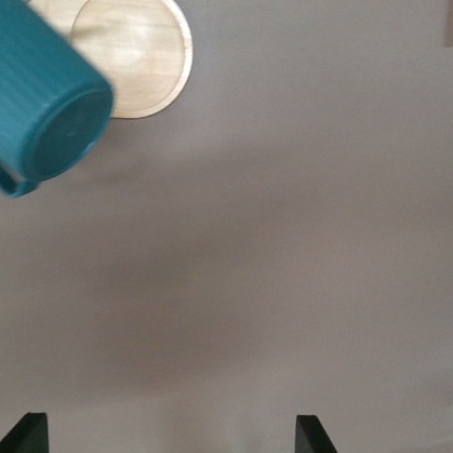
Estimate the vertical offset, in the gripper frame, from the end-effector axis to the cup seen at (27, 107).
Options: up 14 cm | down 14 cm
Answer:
up 14 cm
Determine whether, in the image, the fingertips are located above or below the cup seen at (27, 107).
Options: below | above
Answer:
below
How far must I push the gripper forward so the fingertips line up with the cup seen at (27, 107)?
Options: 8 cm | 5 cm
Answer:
5 cm
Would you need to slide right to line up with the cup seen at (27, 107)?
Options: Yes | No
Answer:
No
